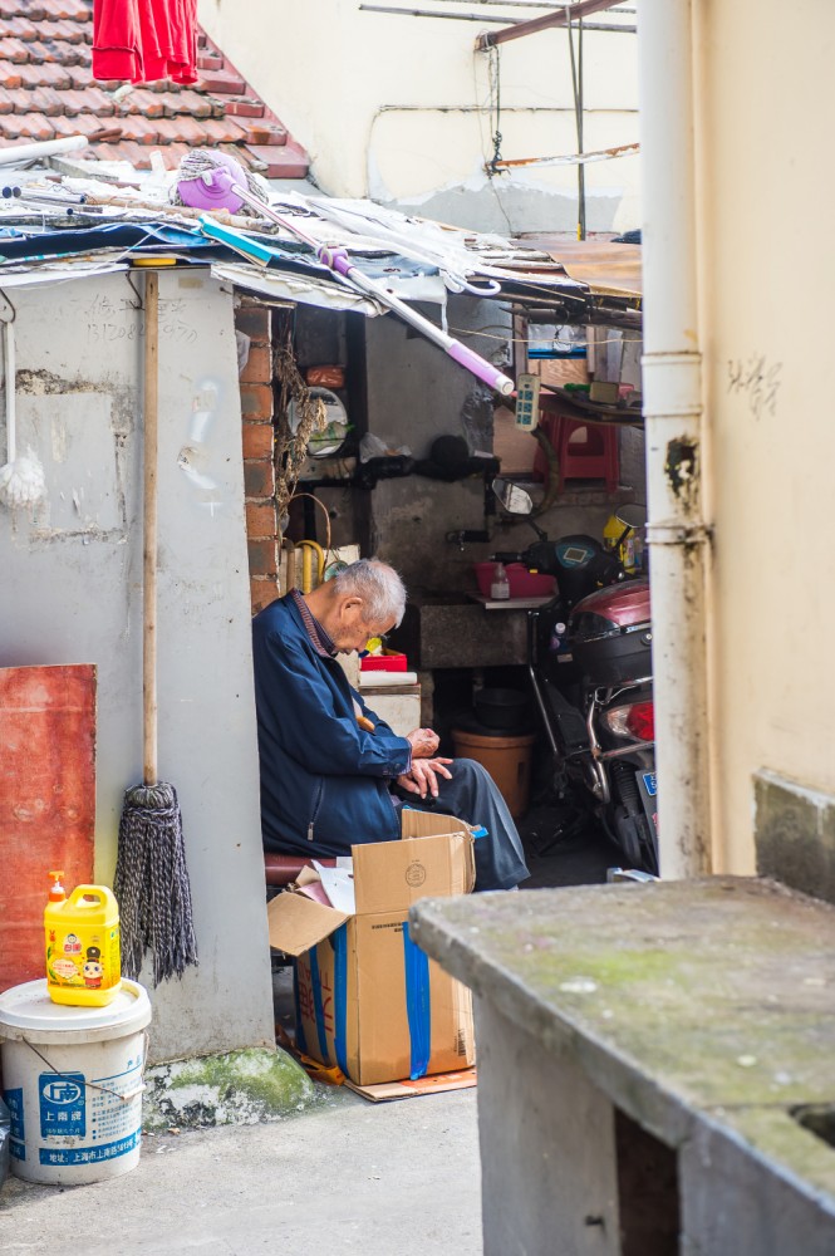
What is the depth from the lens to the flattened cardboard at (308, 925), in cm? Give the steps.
Edges: (267, 915), (349, 915)
True span across the view ≈ 28.5 cm
Span in the image = 349 - 267 = 82 px
Focal length ≈ 2850 px
Depth = focal length * true span / span in the image = 2850 * 28.5 / 82 = 990.5 cm
